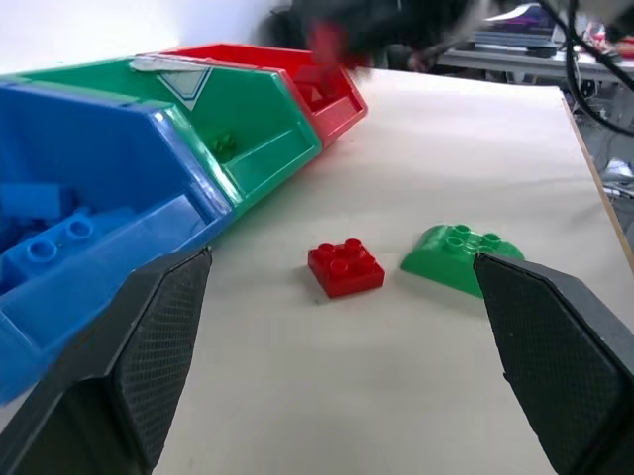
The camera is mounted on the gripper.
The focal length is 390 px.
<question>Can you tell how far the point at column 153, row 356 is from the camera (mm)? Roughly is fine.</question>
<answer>67 millimeters</answer>
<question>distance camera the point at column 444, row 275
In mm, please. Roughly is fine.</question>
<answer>234 millimeters</answer>
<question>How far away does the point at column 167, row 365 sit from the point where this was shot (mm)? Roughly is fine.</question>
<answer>73 millimeters</answer>
